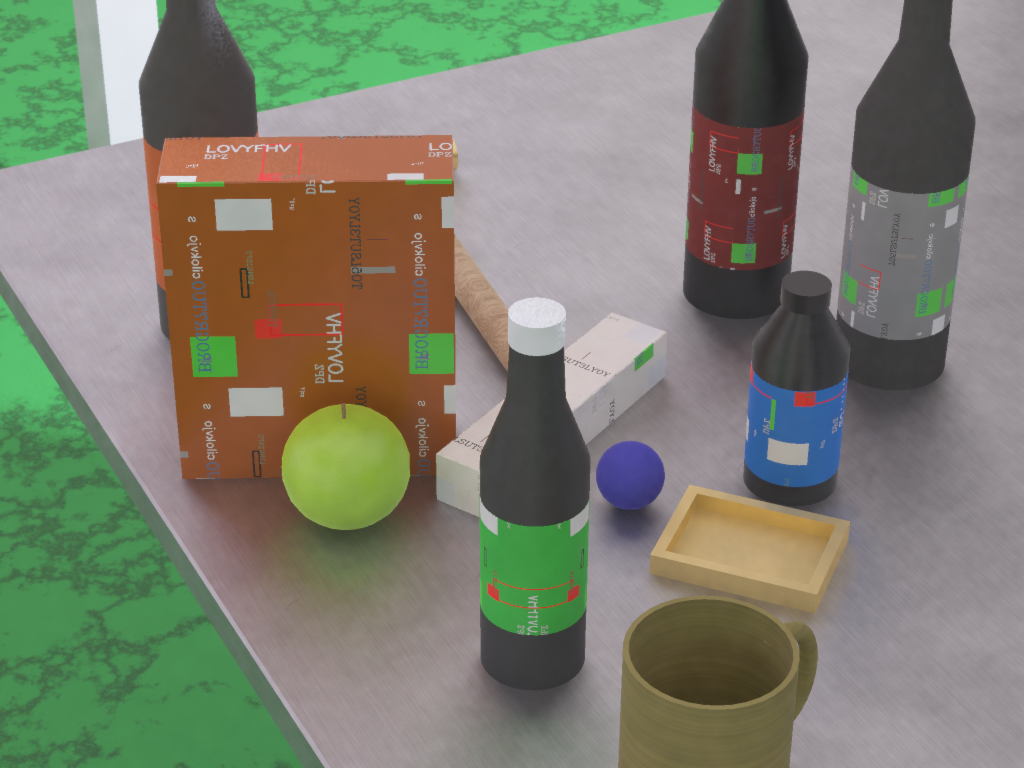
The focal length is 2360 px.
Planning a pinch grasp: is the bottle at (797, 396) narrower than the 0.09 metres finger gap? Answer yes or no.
Yes.
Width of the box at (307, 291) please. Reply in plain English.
About 0.17 metres.
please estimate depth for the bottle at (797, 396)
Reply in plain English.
1.43 metres.
